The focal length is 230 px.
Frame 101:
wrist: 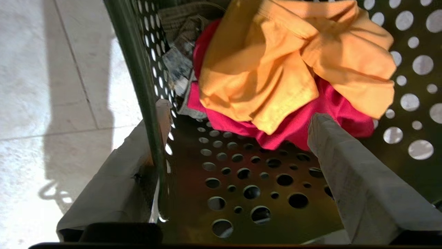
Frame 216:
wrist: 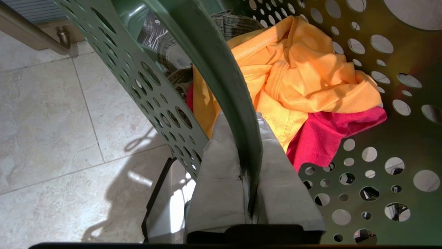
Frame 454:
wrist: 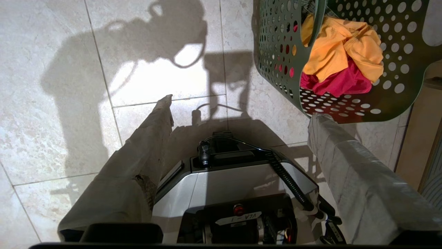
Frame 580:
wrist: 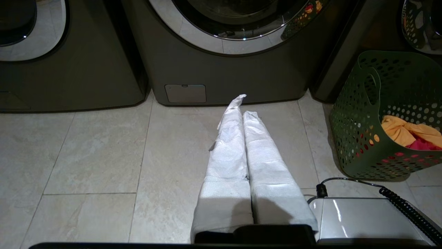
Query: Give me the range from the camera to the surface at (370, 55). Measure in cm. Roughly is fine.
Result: 80
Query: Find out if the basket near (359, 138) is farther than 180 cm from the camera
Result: no
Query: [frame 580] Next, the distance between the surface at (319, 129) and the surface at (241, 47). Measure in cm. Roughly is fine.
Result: 52
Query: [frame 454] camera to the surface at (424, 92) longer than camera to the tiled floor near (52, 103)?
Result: yes
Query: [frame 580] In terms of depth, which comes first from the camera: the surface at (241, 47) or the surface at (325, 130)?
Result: surface at (241, 47)
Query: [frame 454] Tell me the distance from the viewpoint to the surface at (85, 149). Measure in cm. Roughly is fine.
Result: 71
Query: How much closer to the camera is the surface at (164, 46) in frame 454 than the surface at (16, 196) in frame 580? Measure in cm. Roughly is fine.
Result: 17
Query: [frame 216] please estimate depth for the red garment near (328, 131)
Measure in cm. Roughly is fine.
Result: 20
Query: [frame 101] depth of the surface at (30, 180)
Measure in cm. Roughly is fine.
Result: 52
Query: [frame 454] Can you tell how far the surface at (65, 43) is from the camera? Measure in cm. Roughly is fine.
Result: 60
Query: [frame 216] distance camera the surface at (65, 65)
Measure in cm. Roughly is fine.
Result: 70
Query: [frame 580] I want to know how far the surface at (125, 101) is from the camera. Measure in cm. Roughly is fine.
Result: 99
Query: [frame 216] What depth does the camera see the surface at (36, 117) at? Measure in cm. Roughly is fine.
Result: 69
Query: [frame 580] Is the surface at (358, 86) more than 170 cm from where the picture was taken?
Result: no
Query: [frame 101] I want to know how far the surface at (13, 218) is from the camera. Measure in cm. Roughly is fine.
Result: 55
